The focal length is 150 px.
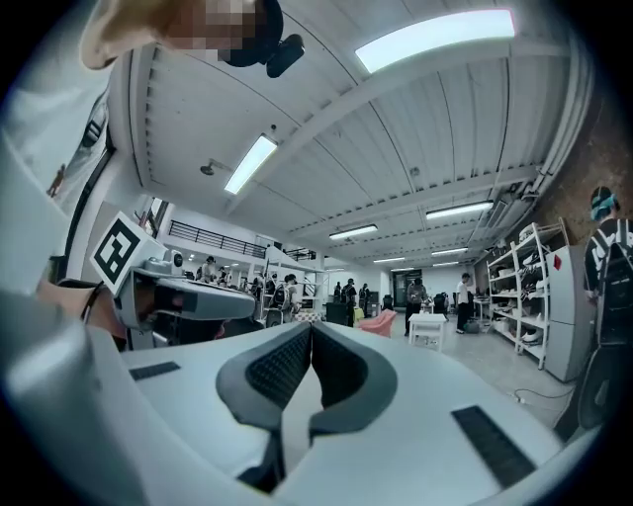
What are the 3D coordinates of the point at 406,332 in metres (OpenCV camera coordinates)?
(2.729, 2.477, 3.680)

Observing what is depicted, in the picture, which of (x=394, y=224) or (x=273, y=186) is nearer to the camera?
(x=273, y=186)

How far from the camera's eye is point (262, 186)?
251.6 cm

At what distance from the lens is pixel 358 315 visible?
180.42 inches

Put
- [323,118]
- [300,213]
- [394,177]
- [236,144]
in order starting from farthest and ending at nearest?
[300,213], [394,177], [236,144], [323,118]

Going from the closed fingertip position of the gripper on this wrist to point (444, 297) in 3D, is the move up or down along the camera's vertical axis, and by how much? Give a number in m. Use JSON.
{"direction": "down", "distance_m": 2.060}

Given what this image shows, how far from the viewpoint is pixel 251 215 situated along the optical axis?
364.8 centimetres

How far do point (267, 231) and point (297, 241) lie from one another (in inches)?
42.04

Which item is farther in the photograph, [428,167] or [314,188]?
[314,188]

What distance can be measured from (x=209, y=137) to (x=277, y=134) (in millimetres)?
975

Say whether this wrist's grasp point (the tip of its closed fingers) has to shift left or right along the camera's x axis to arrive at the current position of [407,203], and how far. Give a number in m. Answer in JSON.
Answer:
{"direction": "right", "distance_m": 1.635}

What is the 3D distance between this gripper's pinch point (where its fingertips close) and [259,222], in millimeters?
4257

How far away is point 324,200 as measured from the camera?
282.0 cm

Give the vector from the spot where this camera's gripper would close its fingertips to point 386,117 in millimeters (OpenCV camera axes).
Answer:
(759, -1454, 1070)

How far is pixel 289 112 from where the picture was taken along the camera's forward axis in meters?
1.239

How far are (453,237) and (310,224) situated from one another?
466.9cm

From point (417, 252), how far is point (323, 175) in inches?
201.97

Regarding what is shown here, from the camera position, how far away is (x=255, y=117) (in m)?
1.282

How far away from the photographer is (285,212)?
3.437 metres

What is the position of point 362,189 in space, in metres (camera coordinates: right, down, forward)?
(0.815, -1.035, 2.397)

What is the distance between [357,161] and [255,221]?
308.8cm

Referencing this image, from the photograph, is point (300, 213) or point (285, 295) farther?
point (300, 213)

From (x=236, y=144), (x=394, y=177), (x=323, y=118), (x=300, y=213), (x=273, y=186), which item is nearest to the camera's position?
(x=323, y=118)

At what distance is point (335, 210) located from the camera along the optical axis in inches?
124.80

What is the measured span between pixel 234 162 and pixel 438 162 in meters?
2.984

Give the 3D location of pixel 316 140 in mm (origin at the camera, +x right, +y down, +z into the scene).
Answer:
(12, -1341, 1602)

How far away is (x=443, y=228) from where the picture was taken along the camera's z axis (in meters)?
3.272
